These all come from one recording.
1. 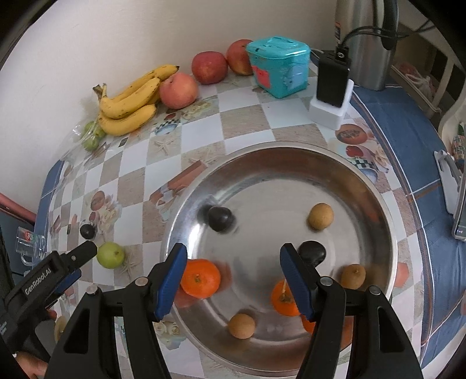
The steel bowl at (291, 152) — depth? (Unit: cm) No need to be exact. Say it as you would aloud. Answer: eighteen centimetres
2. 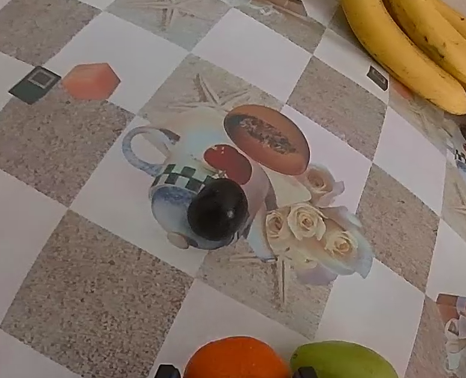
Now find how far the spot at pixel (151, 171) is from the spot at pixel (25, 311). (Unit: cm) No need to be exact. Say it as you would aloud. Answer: nine centimetres
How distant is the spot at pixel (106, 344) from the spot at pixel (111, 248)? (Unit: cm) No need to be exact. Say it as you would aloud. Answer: four centimetres
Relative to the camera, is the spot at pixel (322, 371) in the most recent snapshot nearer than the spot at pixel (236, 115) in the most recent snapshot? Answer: yes
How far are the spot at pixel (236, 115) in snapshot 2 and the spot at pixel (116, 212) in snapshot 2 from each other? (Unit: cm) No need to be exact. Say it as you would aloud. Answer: nine centimetres
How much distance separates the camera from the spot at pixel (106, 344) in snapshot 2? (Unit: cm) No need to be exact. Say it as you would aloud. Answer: fourteen centimetres
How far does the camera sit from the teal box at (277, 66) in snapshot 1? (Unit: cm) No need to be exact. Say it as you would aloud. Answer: nineteen centimetres
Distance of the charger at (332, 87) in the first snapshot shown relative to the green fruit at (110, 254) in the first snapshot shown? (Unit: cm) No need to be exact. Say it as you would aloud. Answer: thirty-five centimetres
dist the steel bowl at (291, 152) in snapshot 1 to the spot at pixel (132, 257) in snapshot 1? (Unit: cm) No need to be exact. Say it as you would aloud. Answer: twenty-four centimetres
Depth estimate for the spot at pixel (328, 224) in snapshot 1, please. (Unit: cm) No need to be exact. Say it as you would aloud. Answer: fifteen centimetres
